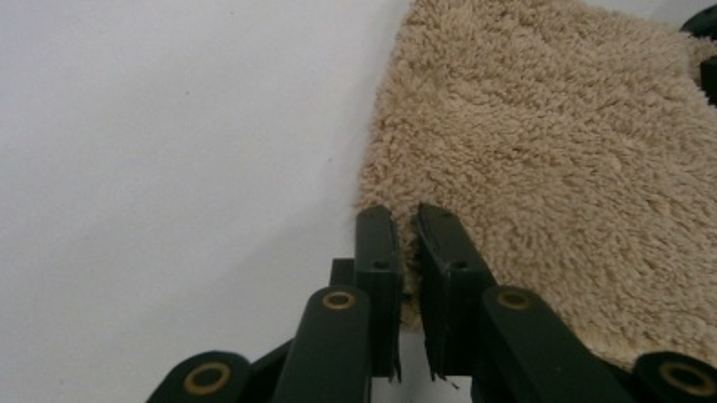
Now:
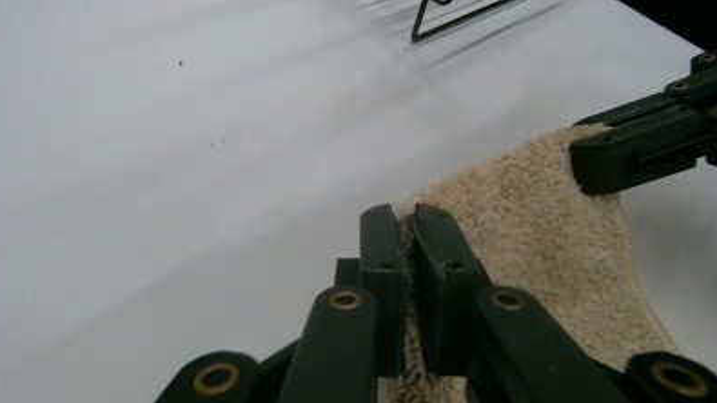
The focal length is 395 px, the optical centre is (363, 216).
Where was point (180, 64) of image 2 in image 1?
out of view
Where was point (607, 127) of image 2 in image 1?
moved
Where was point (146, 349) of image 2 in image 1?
[120, 237]
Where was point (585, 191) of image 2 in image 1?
moved
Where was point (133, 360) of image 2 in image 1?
[105, 250]
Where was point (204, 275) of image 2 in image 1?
[184, 147]
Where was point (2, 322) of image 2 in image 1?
out of view
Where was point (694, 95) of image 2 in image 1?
moved
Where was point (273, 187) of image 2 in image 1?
[263, 38]
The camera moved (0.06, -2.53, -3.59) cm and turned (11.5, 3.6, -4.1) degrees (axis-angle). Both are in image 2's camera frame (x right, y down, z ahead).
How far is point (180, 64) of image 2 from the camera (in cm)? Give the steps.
In image 1: out of view, so can't triangulate
Depth ≈ 22.3 cm
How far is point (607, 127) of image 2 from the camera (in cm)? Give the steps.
In image 1: it moved, so can't triangulate
Depth ≈ 14.7 cm
